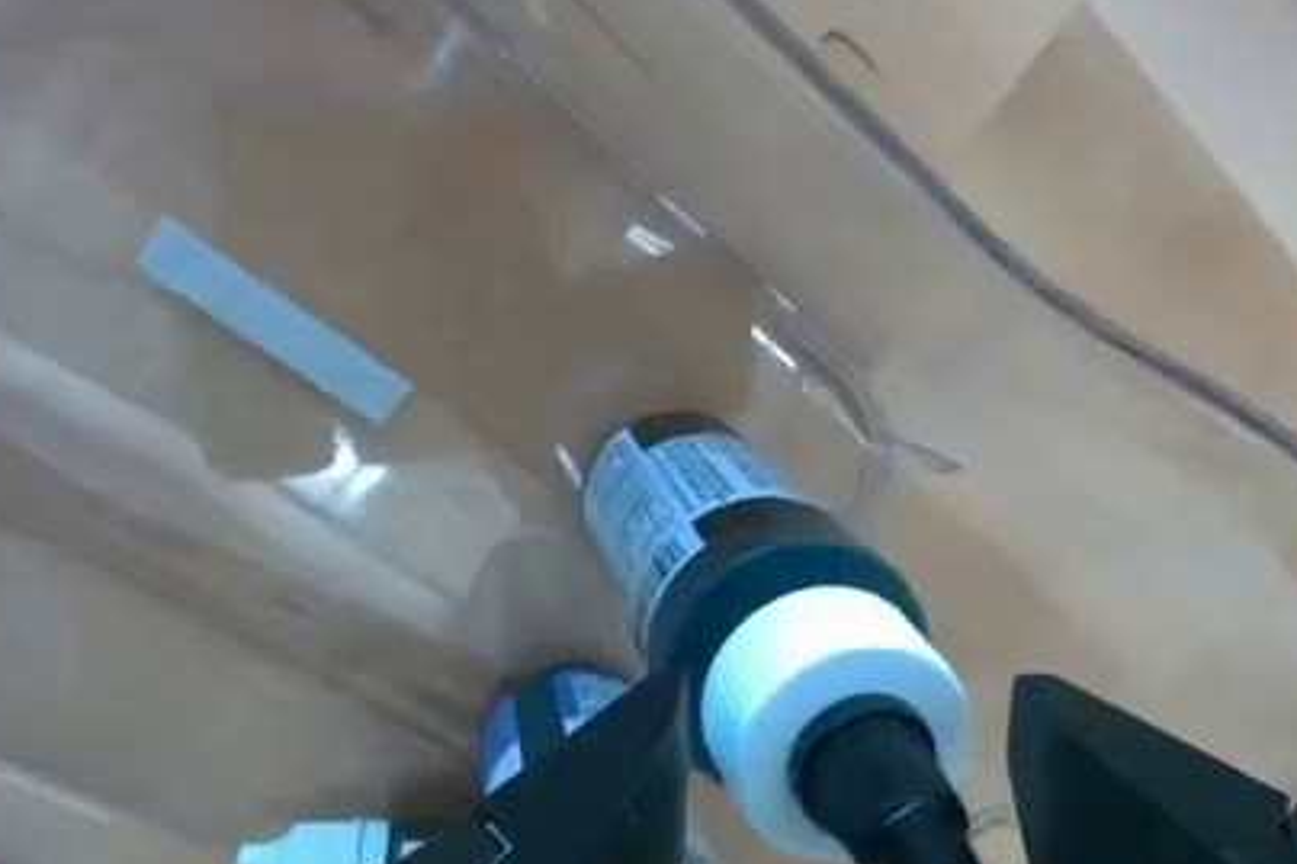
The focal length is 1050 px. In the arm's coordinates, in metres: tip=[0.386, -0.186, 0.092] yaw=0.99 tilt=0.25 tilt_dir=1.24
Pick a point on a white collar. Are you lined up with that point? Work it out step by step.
White collar: pixel (784, 663)
Going straight down, the gripper lands at: (874, 738)
Offset right in the image ≈ -0.008 m
Offset up in the image ≈ 0.007 m
Image right, in the arm's axes = (cos(yaw), sin(yaw)) = (cos(0.99), sin(0.99)) = (0.549, 0.836)
Image up, in the arm's axes = (-sin(yaw), cos(yaw)) = (-0.836, 0.549)
Move = offset right * image right + offset up * image up = -0.008 * (0.549, 0.836) + 0.007 * (-0.836, 0.549) = (-0.010, -0.003) m
Target = tip + move = (0.386, -0.186) + (-0.010, -0.003) = (0.376, -0.189) m
Length of the move = sqrt((-0.010)^2 + (-0.003)^2) = 0.010 m
Lined up (within 0.02 m)? 0.010 < 0.02, so yes
